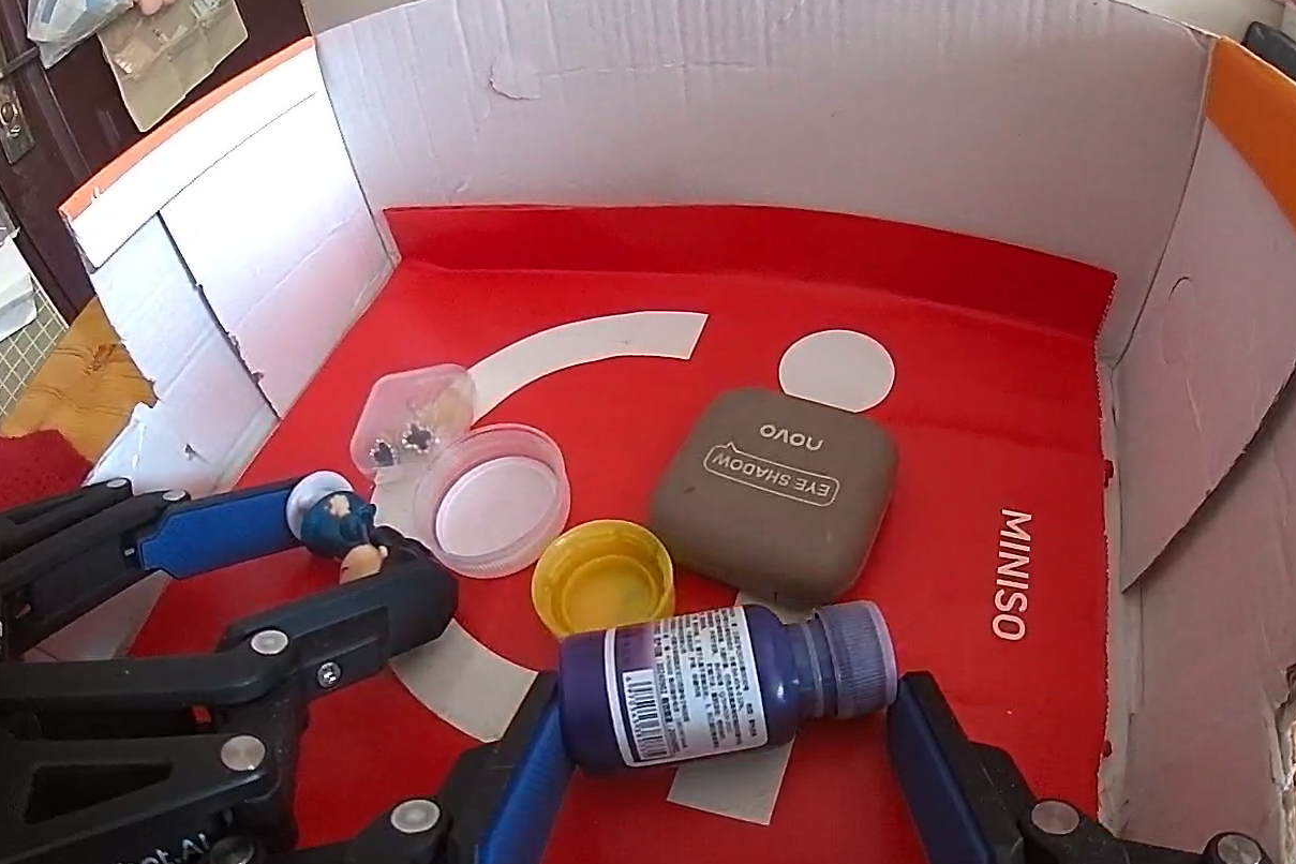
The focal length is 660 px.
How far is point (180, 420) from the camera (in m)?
0.154
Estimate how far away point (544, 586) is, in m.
0.135
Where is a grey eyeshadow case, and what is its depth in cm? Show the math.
Position in the image: (774, 498)
Opposite edges: (677, 451), (876, 534)
Size in the image = √((876 − 677)² + (534 − 451)²) = 216 px
True size ≈ 4.8 cm
Distance = focal length × true size / size in the image = 660 × 4.8 / 216 = 14.7 cm
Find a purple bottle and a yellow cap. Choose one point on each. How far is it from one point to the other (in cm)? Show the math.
Purple bottle: at (714, 683), depth ≈ 10.9 cm
Yellow cap: at (601, 576), depth ≈ 14.2 cm
Offset in the image plane ≈ 2.9 cm
Depth offset = 14.2 − 10.9 = 3.3 cm
Distance = √(offset in the image plane² + depth offset²) = √(2.9² + 3.3²) = 4.4 cm
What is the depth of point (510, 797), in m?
0.082
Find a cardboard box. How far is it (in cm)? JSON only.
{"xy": [1250, 547], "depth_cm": 9.1}
